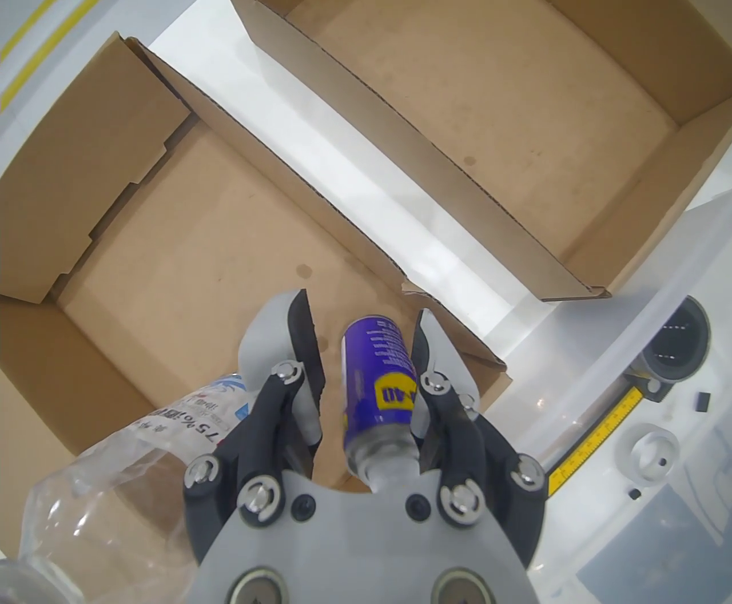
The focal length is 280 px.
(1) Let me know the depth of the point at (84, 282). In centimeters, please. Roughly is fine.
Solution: 22 centimeters
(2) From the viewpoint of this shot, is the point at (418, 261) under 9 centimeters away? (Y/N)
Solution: N
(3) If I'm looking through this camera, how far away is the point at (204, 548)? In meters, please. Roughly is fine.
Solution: 0.06 meters
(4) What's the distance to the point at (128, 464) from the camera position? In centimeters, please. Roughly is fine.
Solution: 9 centimeters
